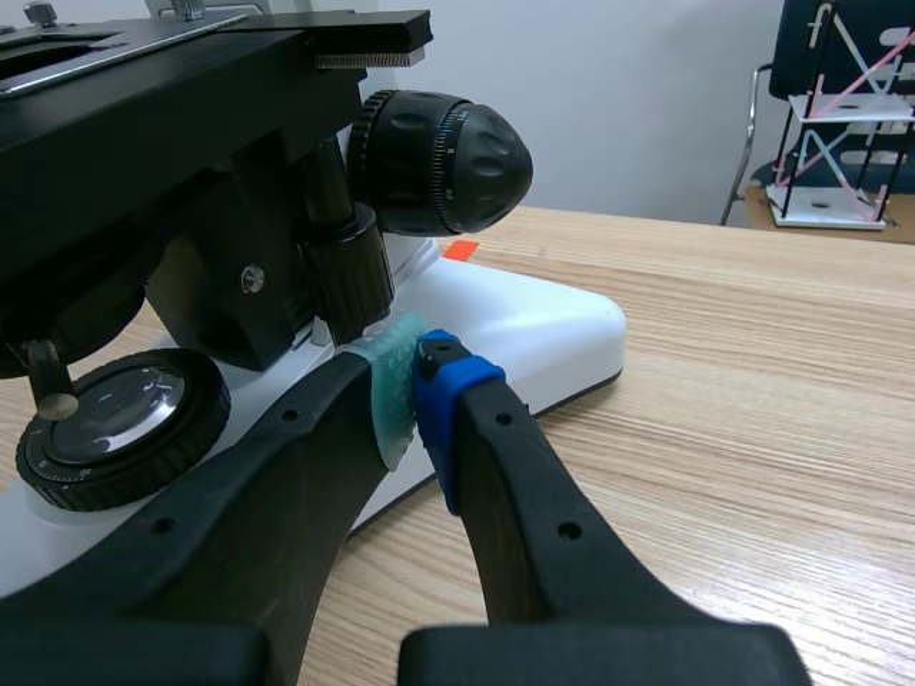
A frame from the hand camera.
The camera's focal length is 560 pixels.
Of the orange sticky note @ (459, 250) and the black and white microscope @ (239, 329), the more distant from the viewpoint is the orange sticky note.
